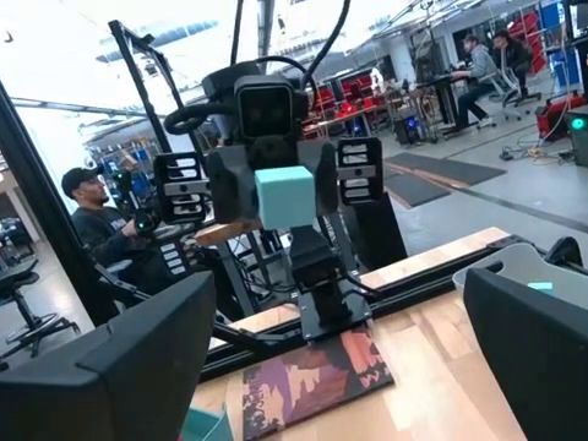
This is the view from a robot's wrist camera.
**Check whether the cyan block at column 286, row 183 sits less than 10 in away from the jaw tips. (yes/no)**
yes

